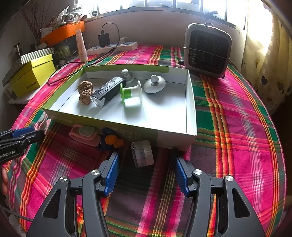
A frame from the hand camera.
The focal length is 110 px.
Input: What is the longest dimension of the small round jar at x=143, y=153 (inches)? Reply in plain English.
Output: Measured end to end, the small round jar at x=143, y=153 is approximately 1.0 inches.
Input: I'd like the distance from the camera to the small round jar at x=143, y=153. I need it in inches. Reply in plain English.
Output: The distance between the lens and the small round jar at x=143, y=153 is 4.0 inches.
Input: Tell me the distance from the camera to the torch at x=108, y=91. I need it in inches. Reply in plain English.
Output: From the viewpoint of this photo, the torch at x=108, y=91 is 6.6 inches away.
Input: the small round jar at x=143, y=153, width
I need it in inches. Reply in plain English.
Output: To fit around the small round jar at x=143, y=153, the fingers should spread 0.7 inches.
Input: Please compute the straight-line distance between the green spool at x=128, y=92 and the torch at x=108, y=91. I need it in inches. Reply in plain English.
Output: Taking depth into account, the green spool at x=128, y=92 and the torch at x=108, y=91 are 1.4 inches apart.
